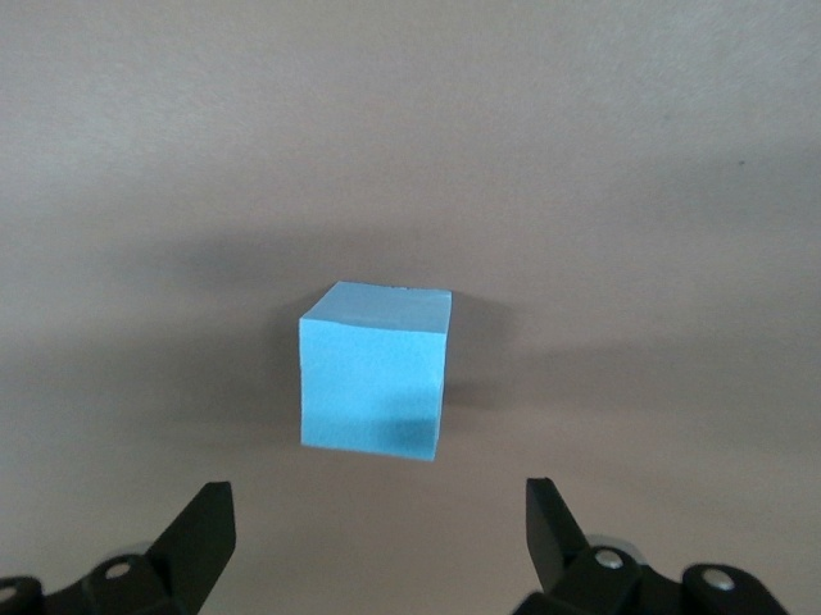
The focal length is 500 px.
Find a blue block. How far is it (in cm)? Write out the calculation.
Pixel: (375, 372)
Opposite edges: (299, 362), (444, 376)
Apparent size = √((444 − 299)² + (376 − 362)²) = 146 px
Real size ≈ 5.8 cm
Distance from the camera = focal length × real size ÷ apparent size = 500 × 5.8 ÷ 146 = 19.9 cm
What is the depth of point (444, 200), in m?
0.24
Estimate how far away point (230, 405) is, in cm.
28.4
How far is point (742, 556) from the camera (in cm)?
27.6
